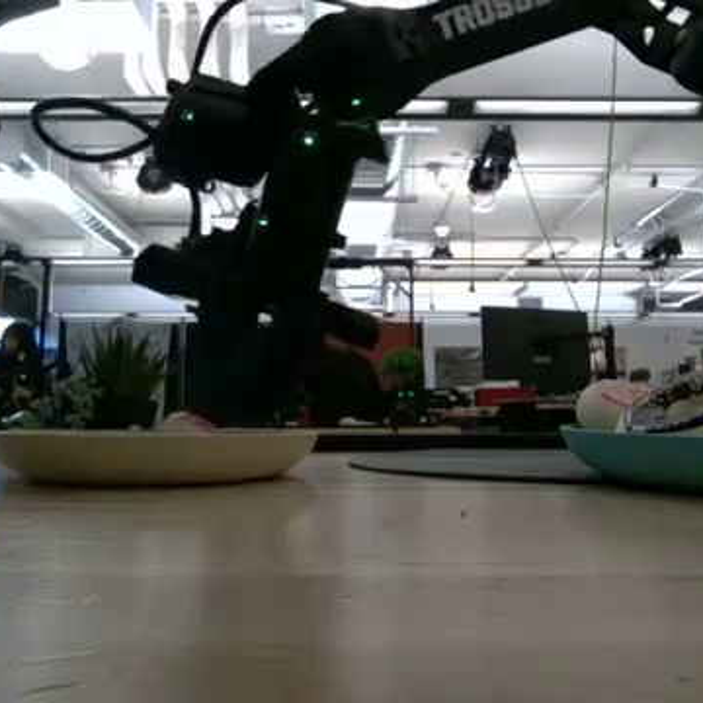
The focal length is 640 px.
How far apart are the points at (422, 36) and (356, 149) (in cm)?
8.5
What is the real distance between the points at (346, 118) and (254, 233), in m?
0.11
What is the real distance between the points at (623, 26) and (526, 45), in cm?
6.9
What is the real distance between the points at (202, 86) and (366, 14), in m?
0.12
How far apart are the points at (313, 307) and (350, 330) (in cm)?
3.2
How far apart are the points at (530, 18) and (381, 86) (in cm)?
10.4
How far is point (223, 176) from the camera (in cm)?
43.9
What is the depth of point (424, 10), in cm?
42.1
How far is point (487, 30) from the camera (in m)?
0.41
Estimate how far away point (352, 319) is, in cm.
46.6
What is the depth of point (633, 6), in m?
0.44
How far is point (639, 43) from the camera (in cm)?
44.9
